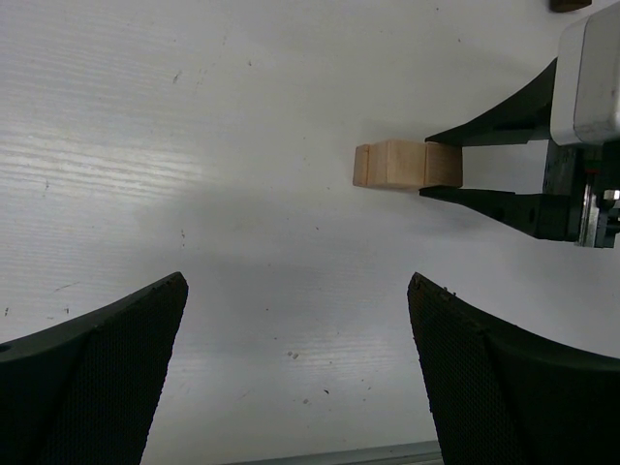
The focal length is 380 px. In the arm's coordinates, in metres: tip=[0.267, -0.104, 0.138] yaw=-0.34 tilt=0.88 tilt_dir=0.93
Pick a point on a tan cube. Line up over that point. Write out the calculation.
Tan cube: at (403, 165)
Spot straight below the gripper: (240, 250)
Gap right in the picture ~ 0.101 m
Gap up in the picture ~ 0.059 m
Picture right, in the arm's axes = (cos(yaw), sin(yaw)) = (cos(-0.34), sin(-0.34)) = (0.943, -0.333)
Picture up, in the arm's axes = (-sin(yaw), cos(yaw)) = (0.333, 0.943)
Move = gap right * picture right + gap up * picture up = 0.101 * (0.943, -0.333) + 0.059 * (0.333, 0.943) = (0.115, 0.022) m
Goal = tip + move = (0.267, -0.104) + (0.115, 0.022) = (0.382, -0.082) m
Length of the move = sqrt(0.115**2 + 0.022**2) = 0.117 m
Already lined up (within 0.02 m)? 0.117 >= 0.02, so no
